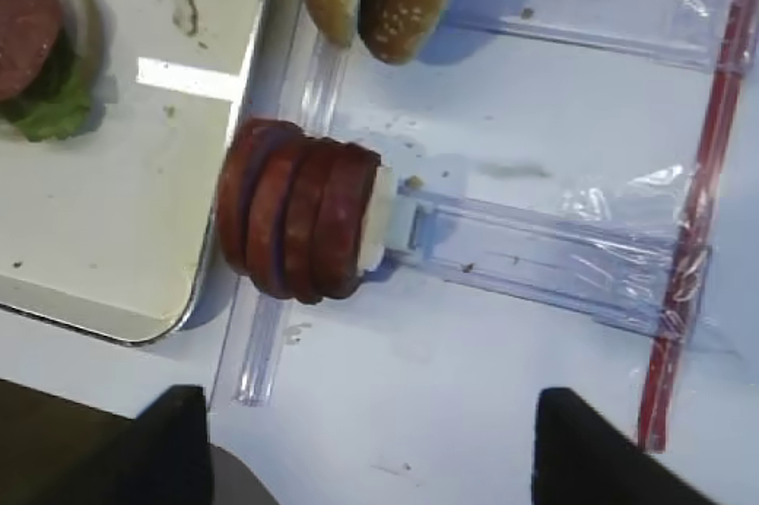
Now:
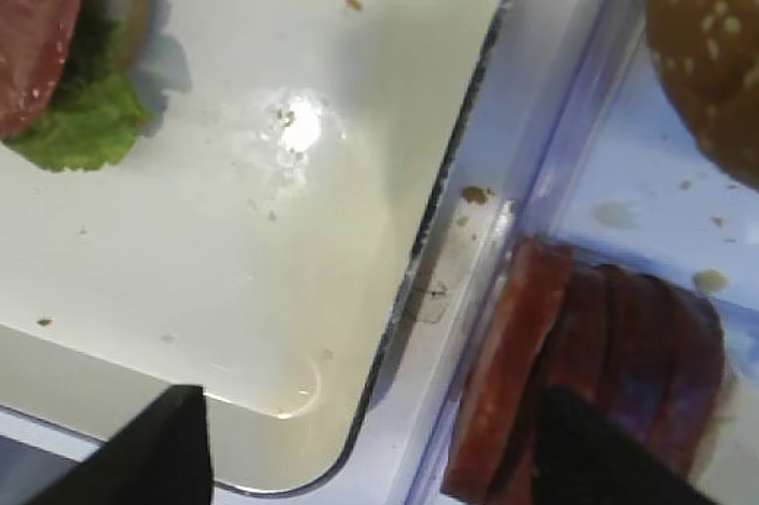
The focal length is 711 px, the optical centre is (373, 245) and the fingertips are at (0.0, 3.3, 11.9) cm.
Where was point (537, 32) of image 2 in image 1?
[299, 55]
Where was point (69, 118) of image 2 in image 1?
[47, 105]
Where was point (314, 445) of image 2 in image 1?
[175, 313]
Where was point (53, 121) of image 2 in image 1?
[38, 107]
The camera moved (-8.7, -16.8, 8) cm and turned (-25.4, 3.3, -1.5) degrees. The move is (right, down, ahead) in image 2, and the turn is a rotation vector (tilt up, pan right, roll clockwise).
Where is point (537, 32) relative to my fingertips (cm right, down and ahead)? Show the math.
In image 1: (299, 55)
Lens distortion: small
Corrected for the turn = (299, 55) rotated by (25.4, -3.3, 1.5) degrees = (242, -367)
Shift in y = -367 - 32 = -399 px
Pixels from centre = -367 - 245 = -612 px
Depth = (focal length * move down - pixels from centre * move ahead) / shift = (711 * (-16.8) - (-612) * 8) / (-399) = (-11944.8 - (-4896)) / (-399) = -7048.8 / (-399) = 17.7 cm
Right of the camera = (x - centre x) * depth / focal length = (537 - 373) * 17.7 / 711 = 4.1 cm
Down from the camera = (y - centre y) * depth / focal length = (32 - 245) * 17.7 / 711 = -5.3 cm
Offset = (right, down, depth) - fingertips = (4.1, -5.3, 17.7) - (0.0, 3.3, 11.9) = (4.1, -8.6, 5.8) cm
Between the fingers? no
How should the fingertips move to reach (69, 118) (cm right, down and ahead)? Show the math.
In image 1: (47, 105)
Lens distortion: small
Corrected for the turn = (47, 105) rotated by (25.4, -3.3, 1.5) degrees = (-78, -307)
Shift in y = -307 - 118 = -425 px
Pixels from centre = -307 - 245 = -552 px
Depth = (focal length * move down - pixels from centre * move ahead) / shift = (711 * (-16.8) - (-552) * 8) / (-425) = (-11944.8 - (-4416)) / (-425) = -7528.8 / (-425) = 17.7 cm
Right of the camera = (x - centre x) * depth / focal length = (69 - 373) * 17.7 / 711 = -7.6 cm
Down from the camera = (y - centre y) * depth / focal length = (118 - 245) * 17.7 / 711 = -3.2 cm
Offset = (right, down, depth) - fingertips = (-7.6, -3.2, 17.7) - (0.0, 3.3, 11.9) = (-7.6, -6.5, 5.8) cm
Between the fingers? no
